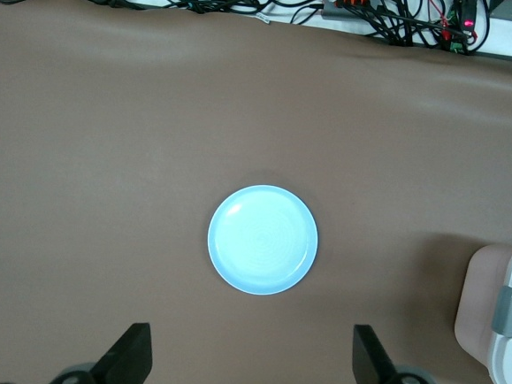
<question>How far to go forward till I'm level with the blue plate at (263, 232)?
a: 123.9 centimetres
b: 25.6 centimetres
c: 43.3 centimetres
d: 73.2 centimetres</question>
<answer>c</answer>
